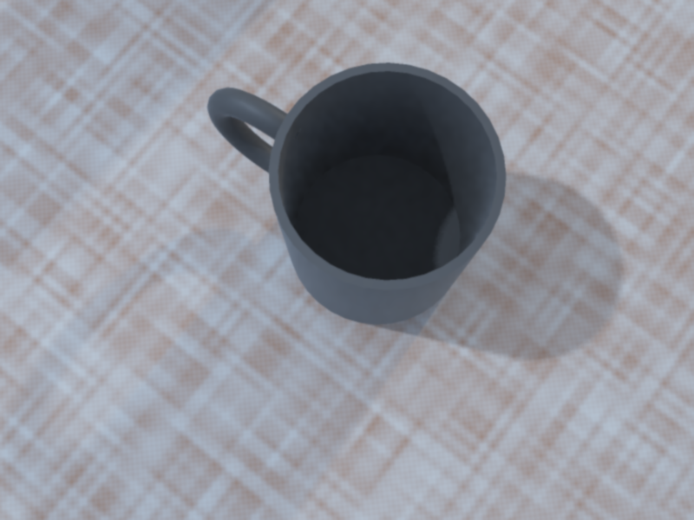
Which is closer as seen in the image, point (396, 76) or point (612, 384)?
point (396, 76)

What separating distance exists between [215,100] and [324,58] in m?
0.090

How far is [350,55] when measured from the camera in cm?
35.2

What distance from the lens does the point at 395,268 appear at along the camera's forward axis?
12.93 inches

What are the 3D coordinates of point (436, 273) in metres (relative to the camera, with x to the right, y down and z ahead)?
(0.028, 0.004, 0.244)

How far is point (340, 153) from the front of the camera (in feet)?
1.069

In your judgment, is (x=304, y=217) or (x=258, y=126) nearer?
(x=258, y=126)

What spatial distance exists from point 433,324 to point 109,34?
0.191 meters

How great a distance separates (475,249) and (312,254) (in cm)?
5.0

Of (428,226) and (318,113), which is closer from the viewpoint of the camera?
(318,113)

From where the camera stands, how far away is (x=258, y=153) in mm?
314

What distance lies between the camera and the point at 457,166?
0.302m

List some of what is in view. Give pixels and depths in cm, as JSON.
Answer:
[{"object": "mug", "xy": [375, 184], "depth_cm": 33.6}]

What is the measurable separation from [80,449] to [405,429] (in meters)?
0.130

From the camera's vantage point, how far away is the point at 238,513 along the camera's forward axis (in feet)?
1.026

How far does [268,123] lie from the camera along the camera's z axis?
26.6 cm

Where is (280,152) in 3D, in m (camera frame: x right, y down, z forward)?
(-0.021, -0.034, 0.253)

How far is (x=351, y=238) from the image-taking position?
33.1 centimetres
